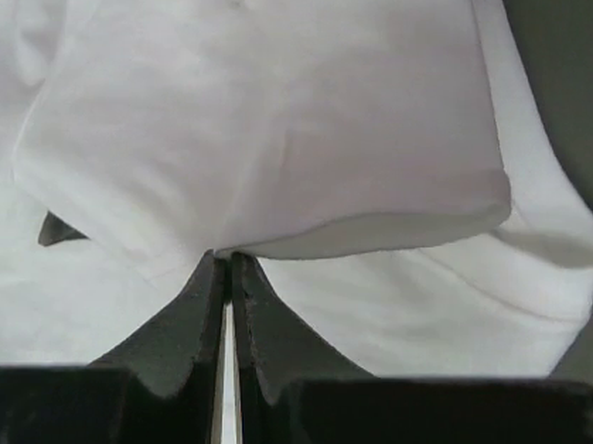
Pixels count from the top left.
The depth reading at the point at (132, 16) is 0.18 m.
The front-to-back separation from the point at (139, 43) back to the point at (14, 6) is 0.07 m.
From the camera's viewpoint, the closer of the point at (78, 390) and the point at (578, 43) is the point at (78, 390).
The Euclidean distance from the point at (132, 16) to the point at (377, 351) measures 0.17 m.
